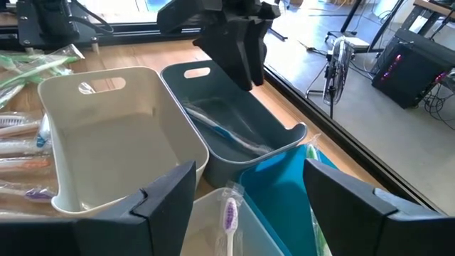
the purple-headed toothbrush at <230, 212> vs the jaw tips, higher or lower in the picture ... lower
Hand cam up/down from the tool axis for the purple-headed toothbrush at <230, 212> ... down
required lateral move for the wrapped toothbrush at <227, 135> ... left
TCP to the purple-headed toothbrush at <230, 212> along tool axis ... 7.2 centimeters
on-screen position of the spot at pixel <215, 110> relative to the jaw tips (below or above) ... above
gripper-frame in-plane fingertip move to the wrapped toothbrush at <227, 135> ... left: 1.8 centimeters / down: 8.3 centimeters
